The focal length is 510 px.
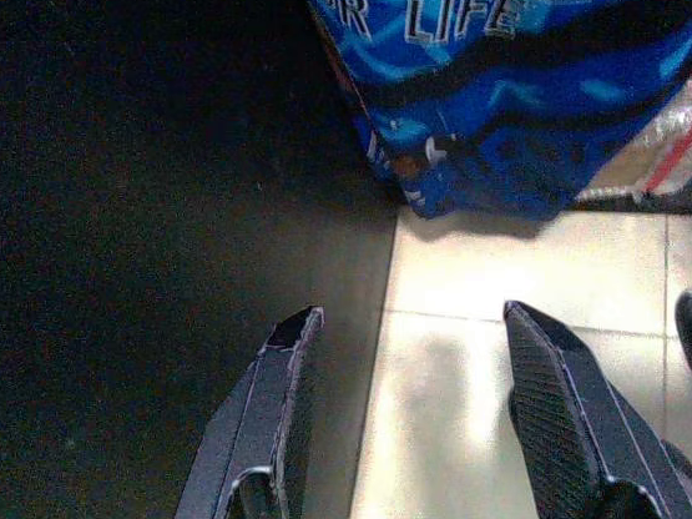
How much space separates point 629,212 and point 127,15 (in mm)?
646

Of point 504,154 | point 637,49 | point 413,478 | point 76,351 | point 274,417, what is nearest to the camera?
point 274,417

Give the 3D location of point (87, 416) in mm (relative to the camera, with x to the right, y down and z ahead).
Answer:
(-109, 66, 216)

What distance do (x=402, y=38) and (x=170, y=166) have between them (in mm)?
186

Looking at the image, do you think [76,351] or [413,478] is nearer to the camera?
[76,351]

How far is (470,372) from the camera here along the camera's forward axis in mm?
670

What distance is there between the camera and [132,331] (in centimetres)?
23.6

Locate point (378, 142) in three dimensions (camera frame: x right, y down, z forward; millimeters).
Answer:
(33, -118, 513)

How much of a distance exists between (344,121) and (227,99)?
0.670 ft

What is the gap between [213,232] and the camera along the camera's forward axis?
0.953ft

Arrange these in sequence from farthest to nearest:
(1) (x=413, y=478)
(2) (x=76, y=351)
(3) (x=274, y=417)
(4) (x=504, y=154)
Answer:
1. (1) (x=413, y=478)
2. (4) (x=504, y=154)
3. (2) (x=76, y=351)
4. (3) (x=274, y=417)

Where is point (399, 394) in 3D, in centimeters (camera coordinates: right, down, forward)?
(7.3, 18.2, 68.6)

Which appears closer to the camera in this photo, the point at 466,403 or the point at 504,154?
the point at 504,154

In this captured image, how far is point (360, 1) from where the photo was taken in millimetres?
315

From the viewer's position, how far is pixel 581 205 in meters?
0.67

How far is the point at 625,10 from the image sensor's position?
0.908 ft

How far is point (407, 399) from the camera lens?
68.2 centimetres

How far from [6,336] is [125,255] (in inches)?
2.38

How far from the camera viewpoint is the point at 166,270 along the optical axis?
25.4cm

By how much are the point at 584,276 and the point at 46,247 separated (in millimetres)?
635

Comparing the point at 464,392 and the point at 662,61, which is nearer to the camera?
the point at 662,61

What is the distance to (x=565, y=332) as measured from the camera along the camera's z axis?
0.09m

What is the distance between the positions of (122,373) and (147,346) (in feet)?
0.06
